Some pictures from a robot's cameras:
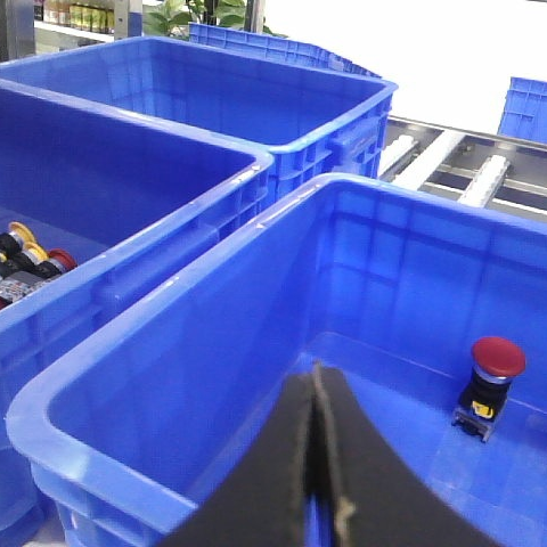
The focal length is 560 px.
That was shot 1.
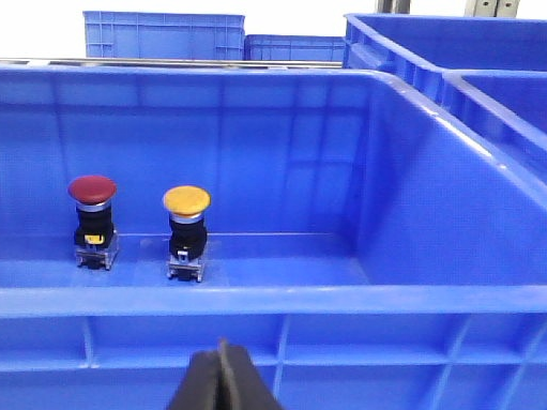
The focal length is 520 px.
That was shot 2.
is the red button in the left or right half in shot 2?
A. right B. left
B.
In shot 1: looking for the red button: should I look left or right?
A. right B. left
A.
